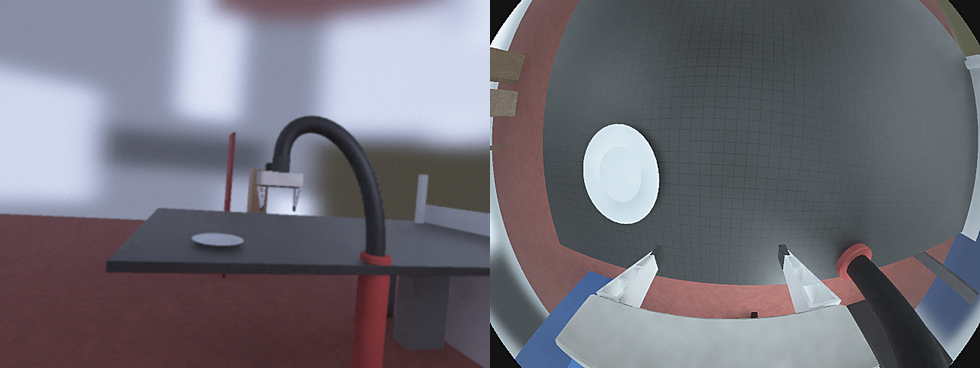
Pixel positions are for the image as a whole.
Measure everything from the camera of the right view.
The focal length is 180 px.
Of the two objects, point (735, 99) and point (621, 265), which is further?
point (621, 265)

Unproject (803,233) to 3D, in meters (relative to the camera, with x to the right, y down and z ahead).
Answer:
(0.121, 0.087, 0.285)

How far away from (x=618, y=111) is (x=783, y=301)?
161.2 centimetres

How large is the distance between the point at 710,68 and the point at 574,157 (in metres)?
0.317

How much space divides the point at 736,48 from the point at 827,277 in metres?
0.472

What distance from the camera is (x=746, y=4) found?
7.64 inches

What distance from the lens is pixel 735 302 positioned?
3.962 ft

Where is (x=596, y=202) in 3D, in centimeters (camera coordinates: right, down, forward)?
(-26.0, 3.5, 25.7)

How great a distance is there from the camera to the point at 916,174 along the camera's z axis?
0.861 ft

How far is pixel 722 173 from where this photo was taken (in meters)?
0.261

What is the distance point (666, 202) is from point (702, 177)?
0.075 metres

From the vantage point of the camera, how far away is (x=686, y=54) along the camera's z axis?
0.218 meters

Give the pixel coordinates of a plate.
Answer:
(621, 174)

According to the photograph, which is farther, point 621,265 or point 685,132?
point 621,265

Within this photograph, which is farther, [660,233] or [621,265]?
[621,265]

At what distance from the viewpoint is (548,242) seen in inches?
44.55

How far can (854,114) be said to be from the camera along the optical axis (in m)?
0.239

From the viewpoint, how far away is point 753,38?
21.2 centimetres
